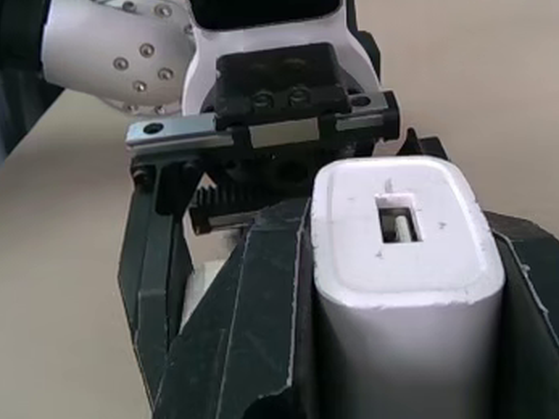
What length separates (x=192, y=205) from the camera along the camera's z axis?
174 millimetres

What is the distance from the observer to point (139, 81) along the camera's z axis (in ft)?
0.797

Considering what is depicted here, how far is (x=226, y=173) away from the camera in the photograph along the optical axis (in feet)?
0.561

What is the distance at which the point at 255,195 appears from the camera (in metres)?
0.175

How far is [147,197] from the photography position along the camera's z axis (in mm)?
167

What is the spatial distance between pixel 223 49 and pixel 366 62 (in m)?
0.039

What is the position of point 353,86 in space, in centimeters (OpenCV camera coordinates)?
(2.0, -3.3, 17.0)

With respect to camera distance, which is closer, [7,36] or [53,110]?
[7,36]

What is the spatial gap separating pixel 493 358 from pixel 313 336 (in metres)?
0.022

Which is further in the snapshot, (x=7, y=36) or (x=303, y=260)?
(x=7, y=36)

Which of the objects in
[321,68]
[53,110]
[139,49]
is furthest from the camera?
[53,110]

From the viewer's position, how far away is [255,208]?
0.572 ft

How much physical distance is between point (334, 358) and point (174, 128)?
0.102 meters

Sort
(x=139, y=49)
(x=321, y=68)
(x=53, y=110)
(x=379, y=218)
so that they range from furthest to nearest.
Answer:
(x=53, y=110) > (x=139, y=49) > (x=321, y=68) > (x=379, y=218)

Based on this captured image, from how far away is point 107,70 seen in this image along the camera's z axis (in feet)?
0.789

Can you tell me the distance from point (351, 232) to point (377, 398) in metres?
0.020

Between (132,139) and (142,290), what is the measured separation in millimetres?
41

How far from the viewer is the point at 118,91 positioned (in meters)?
0.247

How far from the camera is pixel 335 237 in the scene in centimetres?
7.8

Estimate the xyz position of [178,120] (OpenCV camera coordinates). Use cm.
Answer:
(-2.6, -2.3, 16.5)

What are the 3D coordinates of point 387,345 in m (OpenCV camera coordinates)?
(0.012, 0.015, 0.070)

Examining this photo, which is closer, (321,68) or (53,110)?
(321,68)
